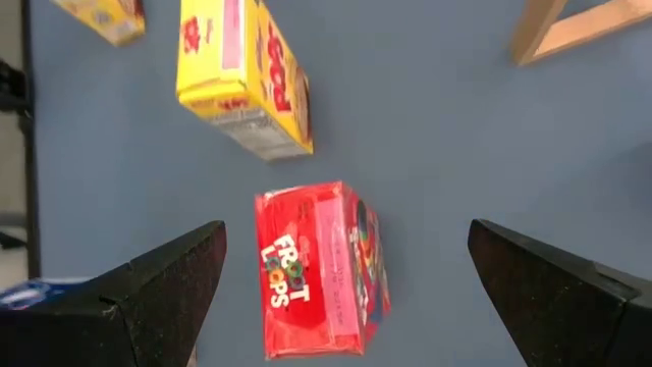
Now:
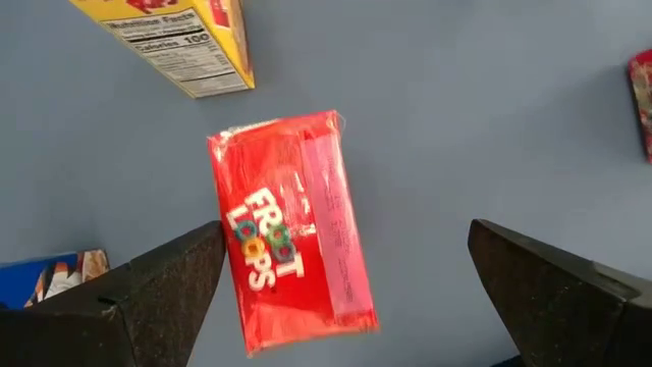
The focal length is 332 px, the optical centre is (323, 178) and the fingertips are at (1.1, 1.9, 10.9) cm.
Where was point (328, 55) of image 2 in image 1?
[378, 125]
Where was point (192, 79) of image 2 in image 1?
[263, 148]
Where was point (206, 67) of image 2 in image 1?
[273, 141]
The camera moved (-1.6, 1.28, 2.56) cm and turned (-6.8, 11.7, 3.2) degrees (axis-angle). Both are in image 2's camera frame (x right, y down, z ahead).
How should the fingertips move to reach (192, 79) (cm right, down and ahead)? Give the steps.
In image 1: (263, 148)
Lens distortion: small
Without the rotation = (263, 148) rotated by (6.8, -11.7, -3.2) degrees = (184, 110)
Parallax in y = 110 - 79 = 31 px
Pixels from centre = 110 - 178 = -68 px
Depth = (focal length · move down - pixels from centre · move ahead) / parallax = (332 · 1.28 - (-68) · 2.56) / 31 = (424.96 - (-174.08)) / 31 = 599.04 / 31 = 19.3 cm
Right of the camera = (x - centre x) · depth / focal length = (192 - 323) · 19.3 / 332 = -7.6 cm
Down from the camera = (y - centre y) · depth / focal length = (79 - 178) · 19.3 / 332 = -5.8 cm
Offset = (right, down, depth) - fingertips = (-7.6, -5.8, 19.3) - (1.1, 1.9, 10.9) = (-8.7, -7.7, 8.4) cm
Between the fingers? no
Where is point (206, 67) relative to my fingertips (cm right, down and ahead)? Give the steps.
In image 1: (273, 141)
Lens distortion: small
Without the rotation = (273, 141) rotated by (6.8, -11.7, -3.2) degrees = (195, 102)
Parallax in y = 102 - 67 = 35 px
Pixels from centre = 102 - 178 = -76 px
Depth = (focal length · move down - pixels from centre · move ahead) / parallax = (332 · 1.28 - (-76) · 2.56) / 35 = (424.96 - (-194.56)) / 35 = 619.52 / 35 = 17.7 cm
Right of the camera = (x - centre x) · depth / focal length = (206 - 323) · 17.7 / 332 = -6.2 cm
Down from the camera = (y - centre y) · depth / focal length = (67 - 178) · 17.7 / 332 = -5.9 cm
Offset = (right, down, depth) - fingertips = (-6.2, -5.9, 17.7) - (1.1, 1.9, 10.9) = (-7.3, -7.8, 6.8) cm
Between the fingers? no
